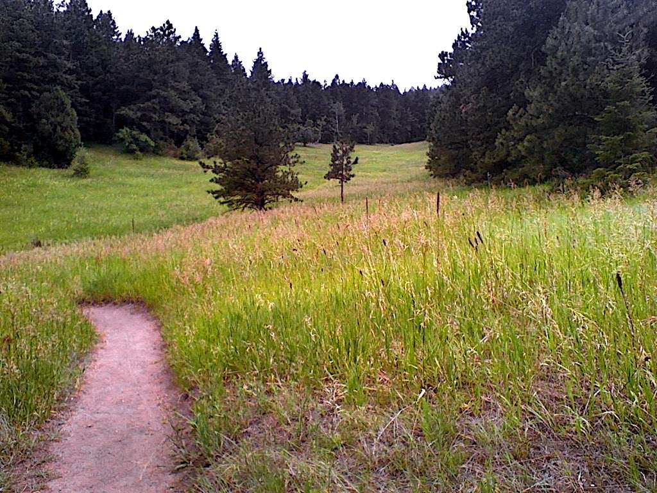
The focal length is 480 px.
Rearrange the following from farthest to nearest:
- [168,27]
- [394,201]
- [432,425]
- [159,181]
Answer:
[168,27], [159,181], [394,201], [432,425]

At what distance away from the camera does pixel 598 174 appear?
15.2 m

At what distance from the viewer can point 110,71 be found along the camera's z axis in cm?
5869

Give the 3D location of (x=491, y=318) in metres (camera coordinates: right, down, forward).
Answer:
(1.11, 0.49, 3.27)

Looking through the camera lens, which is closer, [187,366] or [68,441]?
[68,441]

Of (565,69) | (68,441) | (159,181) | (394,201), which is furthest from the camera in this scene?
(159,181)

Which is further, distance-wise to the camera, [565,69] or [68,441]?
[565,69]

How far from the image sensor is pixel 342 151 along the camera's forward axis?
77.7 ft

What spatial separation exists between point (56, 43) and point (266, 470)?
59.3 m

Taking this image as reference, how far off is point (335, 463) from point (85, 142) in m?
60.4

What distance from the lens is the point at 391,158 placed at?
202ft

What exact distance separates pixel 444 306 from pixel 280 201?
22.3 metres

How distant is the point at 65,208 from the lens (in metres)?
27.1

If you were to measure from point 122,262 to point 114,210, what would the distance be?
18.9 m

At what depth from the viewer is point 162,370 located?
509cm

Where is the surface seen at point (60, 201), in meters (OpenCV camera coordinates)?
(-16.25, -2.70, 28.98)

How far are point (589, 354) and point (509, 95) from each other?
2428 centimetres

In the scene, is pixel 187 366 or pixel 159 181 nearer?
pixel 187 366

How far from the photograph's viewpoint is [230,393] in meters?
3.77

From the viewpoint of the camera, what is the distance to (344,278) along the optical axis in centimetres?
496

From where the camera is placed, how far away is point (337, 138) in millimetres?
25094

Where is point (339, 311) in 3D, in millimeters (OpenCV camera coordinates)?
(98, 563, 4172)

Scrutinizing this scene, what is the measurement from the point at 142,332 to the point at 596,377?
5.82m
